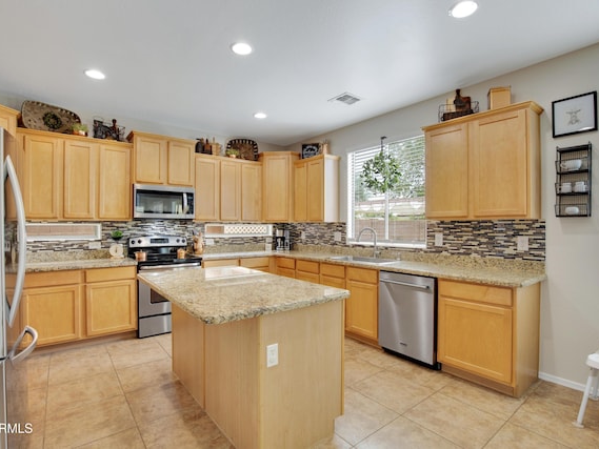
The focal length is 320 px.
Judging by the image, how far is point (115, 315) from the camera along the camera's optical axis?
3.62 meters

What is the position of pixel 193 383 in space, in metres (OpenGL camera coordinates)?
(-0.81, -1.21, -2.43)

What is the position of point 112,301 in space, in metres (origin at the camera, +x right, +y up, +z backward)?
(-2.12, -0.87, -3.60)

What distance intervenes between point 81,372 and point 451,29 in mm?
4148

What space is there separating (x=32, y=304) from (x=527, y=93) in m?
5.11

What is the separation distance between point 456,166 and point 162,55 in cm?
280

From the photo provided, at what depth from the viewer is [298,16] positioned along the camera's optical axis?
2.16 meters

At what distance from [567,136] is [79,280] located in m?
4.80

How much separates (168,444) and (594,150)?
367cm

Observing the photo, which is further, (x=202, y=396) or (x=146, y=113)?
(x=146, y=113)

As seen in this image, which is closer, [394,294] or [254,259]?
[394,294]

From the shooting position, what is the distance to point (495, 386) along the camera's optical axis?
102 inches

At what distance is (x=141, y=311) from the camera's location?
12.4 feet

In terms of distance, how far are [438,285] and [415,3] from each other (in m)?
2.18

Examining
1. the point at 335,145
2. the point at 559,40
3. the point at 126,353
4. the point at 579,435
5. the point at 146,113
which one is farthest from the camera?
the point at 335,145

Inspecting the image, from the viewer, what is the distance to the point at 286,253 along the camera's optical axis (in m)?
4.79

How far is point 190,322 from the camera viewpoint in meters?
2.43

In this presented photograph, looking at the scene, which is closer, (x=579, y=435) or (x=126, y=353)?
(x=579, y=435)

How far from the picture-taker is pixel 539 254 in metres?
2.82

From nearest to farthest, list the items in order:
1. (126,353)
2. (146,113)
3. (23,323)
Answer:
(23,323)
(126,353)
(146,113)

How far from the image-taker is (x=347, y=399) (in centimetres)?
245

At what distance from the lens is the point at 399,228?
3.98 metres

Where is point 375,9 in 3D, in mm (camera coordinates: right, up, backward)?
(490, 1392, -2091)
